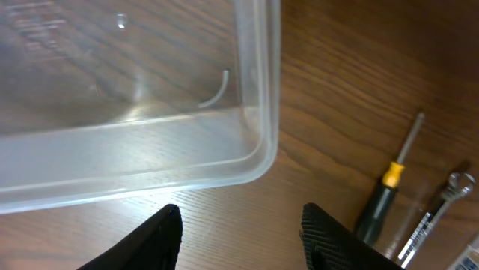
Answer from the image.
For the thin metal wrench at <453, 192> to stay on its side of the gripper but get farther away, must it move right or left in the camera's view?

right

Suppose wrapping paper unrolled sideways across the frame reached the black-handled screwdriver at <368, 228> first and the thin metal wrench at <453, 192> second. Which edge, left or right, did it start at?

left

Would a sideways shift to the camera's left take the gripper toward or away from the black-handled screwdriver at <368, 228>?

away from

